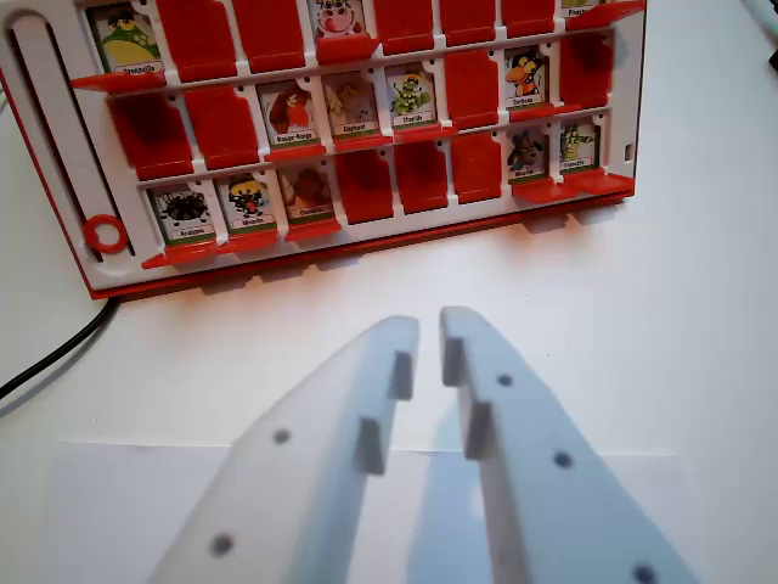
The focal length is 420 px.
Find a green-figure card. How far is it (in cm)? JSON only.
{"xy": [413, 95], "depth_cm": 21.7}
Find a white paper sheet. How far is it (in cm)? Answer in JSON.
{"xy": [97, 511], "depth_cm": 18.9}
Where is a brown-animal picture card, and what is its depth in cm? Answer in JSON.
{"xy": [292, 116], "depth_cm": 21.2}
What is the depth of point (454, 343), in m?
0.10
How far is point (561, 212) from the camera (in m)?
0.26
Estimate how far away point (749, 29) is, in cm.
31.0
